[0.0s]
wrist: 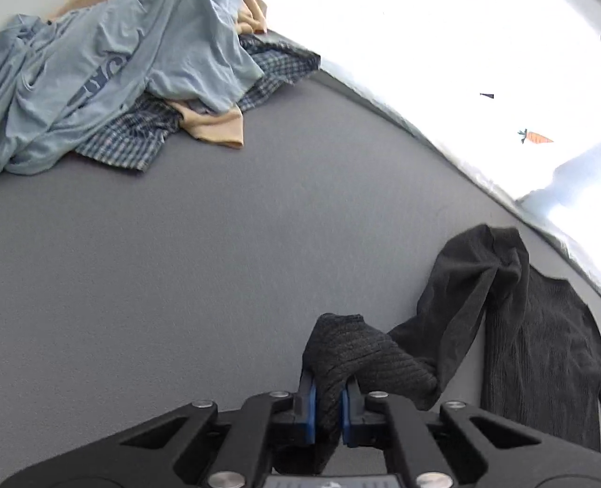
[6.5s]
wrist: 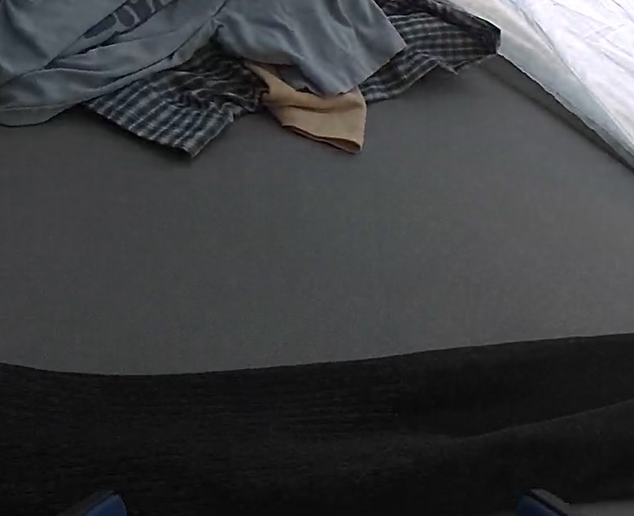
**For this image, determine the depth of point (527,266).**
I'd say 406 mm.

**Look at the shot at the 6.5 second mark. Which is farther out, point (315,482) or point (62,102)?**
The farther one is point (62,102).

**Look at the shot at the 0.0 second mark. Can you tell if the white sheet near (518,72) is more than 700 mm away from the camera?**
nope

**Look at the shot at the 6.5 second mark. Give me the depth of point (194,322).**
293 mm or so.

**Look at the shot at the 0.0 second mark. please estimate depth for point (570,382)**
Maybe 380 mm.

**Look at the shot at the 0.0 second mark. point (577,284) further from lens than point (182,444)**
yep

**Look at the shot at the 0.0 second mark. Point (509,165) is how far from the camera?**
572 mm or so.

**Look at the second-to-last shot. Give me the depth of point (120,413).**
Somewhere near 197 mm.

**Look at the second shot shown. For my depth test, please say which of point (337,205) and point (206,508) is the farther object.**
It would be point (337,205).

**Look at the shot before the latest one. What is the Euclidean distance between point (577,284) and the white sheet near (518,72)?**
Roughly 468 mm in a straight line.

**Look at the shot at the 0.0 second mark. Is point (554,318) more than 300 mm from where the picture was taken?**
yep

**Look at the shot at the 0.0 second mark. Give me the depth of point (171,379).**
Approximately 227 mm.

